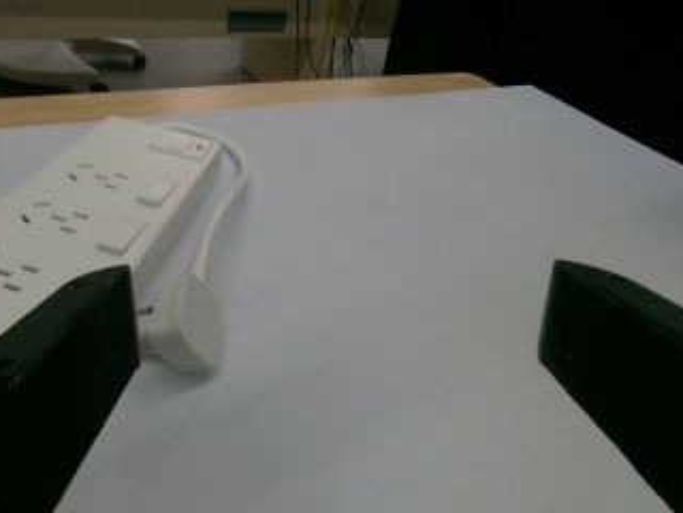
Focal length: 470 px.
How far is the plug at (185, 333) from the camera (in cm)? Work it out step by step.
Real size ≈ 4.3 cm
Endpoints: (185, 274), (185, 370)
Size in pixels = 370 - 274 = 96 px
Depth = focal length × real size / size in pixels = 470 × 4.3 / 96 = 21.1 cm
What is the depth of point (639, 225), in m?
0.402
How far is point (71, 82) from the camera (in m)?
1.631
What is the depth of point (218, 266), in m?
0.274
